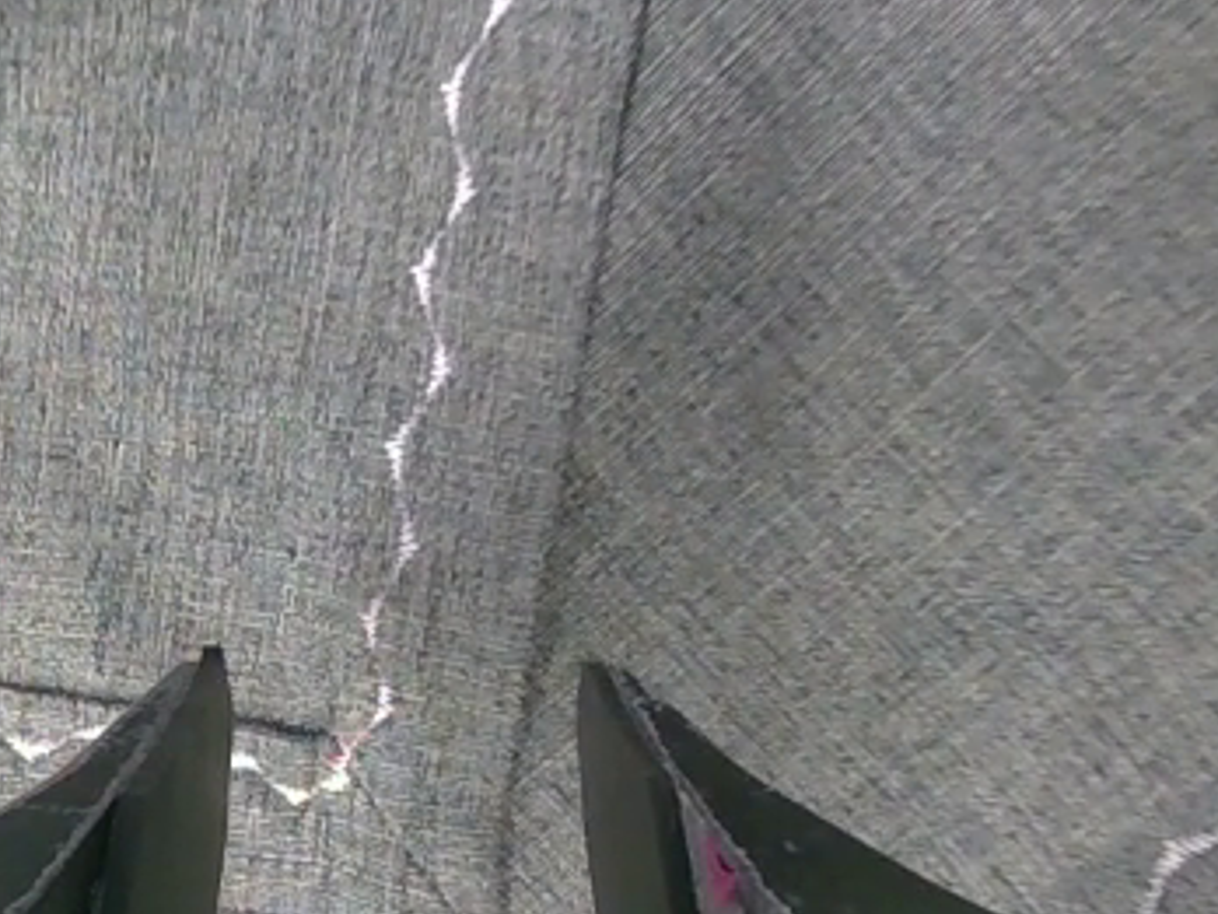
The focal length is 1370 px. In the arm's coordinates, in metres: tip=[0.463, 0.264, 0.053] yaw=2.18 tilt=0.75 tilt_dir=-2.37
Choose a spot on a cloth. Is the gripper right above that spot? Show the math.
Cloth: pixel (827, 201)
Going straight down, the gripper lands at: (443, 627)
Gap right in the picture ≈ 0.048 m
Gap up in the picture ≈ 0.055 m
Picture right, in the arm's axes = (cos(yaw), sin(yaw)) = (cos(2.18), sin(2.18)) = (-0.572, 0.820)
Picture up, in the arm's axes = (-sin(yaw), cos(yaw)) = (-0.820, -0.572)
Move = gap right × picture right + gap up × picture up = 0.048 × (-0.572, 0.820) + 0.055 × (-0.820, -0.572) = (-0.073, 0.008) m
Target = tip + move = (0.463, 0.264) + (-0.073, 0.008) = (0.390, 0.272) m
Length of the move = √((-0.073)² + 0.008²) = 0.073 m
Lined up (within 0.02 m)? 0.073 ≥ 0.02, so no
